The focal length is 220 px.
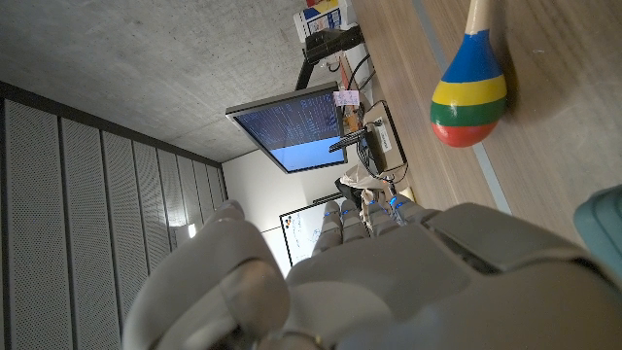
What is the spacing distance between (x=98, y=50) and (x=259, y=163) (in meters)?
1.59

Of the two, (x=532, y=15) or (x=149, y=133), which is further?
(x=149, y=133)

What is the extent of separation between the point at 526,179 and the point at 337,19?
0.99 m

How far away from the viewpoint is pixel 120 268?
4.267 ft

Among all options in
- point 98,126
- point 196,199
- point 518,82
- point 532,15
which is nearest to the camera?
point 532,15

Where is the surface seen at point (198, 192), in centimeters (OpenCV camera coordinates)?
(-112.3, 6.5, 213.4)

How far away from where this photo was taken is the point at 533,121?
0.17 meters

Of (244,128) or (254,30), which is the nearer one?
(244,128)

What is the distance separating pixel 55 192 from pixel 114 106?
590 millimetres

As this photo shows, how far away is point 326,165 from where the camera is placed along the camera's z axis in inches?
43.85

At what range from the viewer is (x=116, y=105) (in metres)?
1.41

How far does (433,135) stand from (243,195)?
243.4 centimetres

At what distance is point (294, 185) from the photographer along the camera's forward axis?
242.7cm

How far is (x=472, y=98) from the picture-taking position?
171mm

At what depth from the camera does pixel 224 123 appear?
1900 millimetres

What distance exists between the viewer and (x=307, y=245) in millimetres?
2022

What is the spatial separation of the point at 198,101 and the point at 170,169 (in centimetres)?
68.3

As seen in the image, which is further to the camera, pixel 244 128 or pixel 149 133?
pixel 149 133

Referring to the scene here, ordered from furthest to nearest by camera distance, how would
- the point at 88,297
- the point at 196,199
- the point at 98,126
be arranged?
the point at 196,199 > the point at 98,126 > the point at 88,297

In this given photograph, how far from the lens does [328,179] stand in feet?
7.72

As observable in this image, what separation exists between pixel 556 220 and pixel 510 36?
137 millimetres

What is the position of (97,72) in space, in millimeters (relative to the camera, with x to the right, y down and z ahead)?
(-1173, -570, 1178)

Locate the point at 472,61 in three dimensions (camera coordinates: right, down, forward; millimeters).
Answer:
(124, -88, 166)
